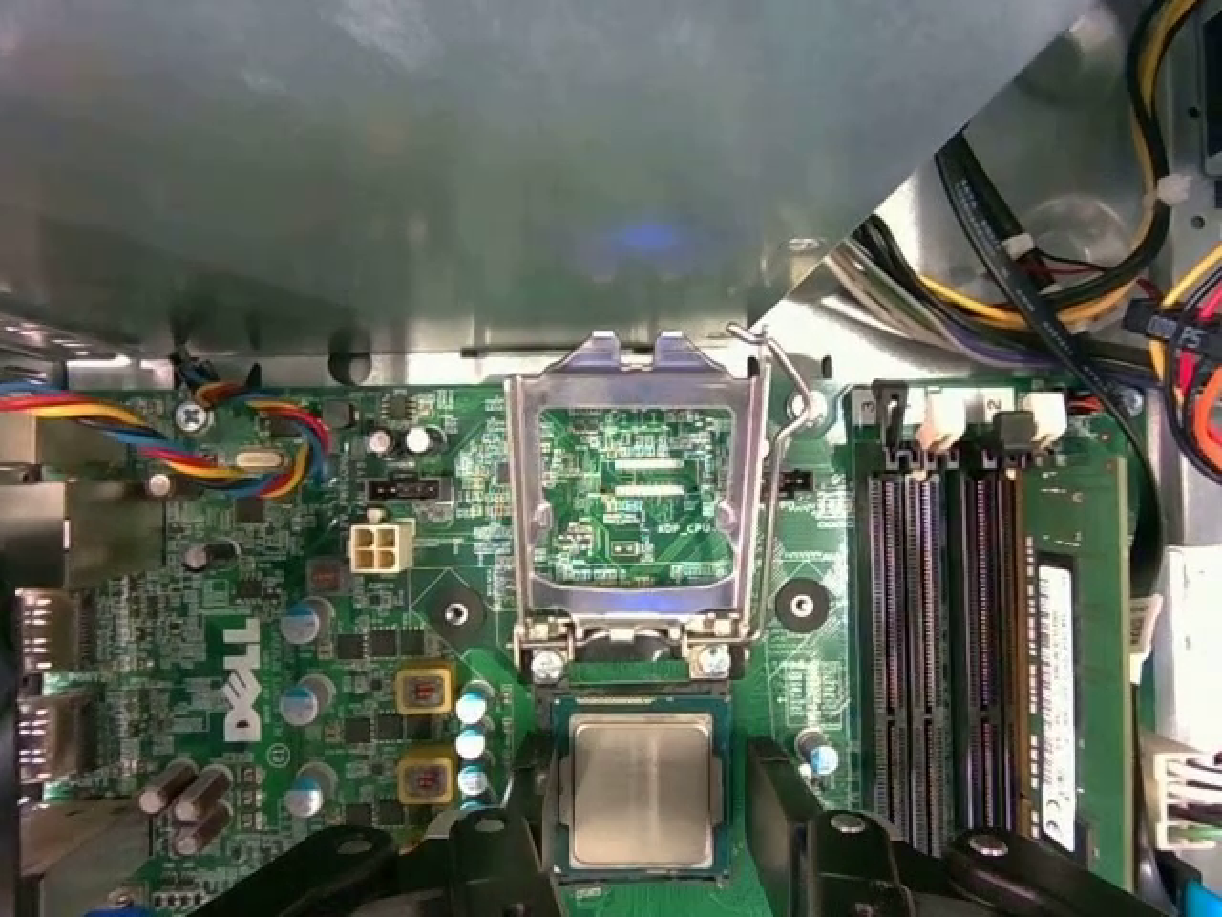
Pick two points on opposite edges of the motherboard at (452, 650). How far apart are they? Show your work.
Real size ≈ 21.0 cm
Endpoints: (39, 656), (1126, 642)
Size in pixels = √((1126 - 39)² + (656 - 642)²) = 1087 px
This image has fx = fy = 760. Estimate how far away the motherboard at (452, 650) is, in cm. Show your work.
Distance = focal length × real size / size in pixels = 760 × 21.0 / 1087 = 14.7 cm
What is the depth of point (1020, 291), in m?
0.155
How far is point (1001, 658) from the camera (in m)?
0.161
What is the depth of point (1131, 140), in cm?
18.0
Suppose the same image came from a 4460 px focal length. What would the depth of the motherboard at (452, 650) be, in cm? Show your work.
Distance = focal length × real size / size in pixels = 4460 × 21.0 / 1087 = 86.2 cm
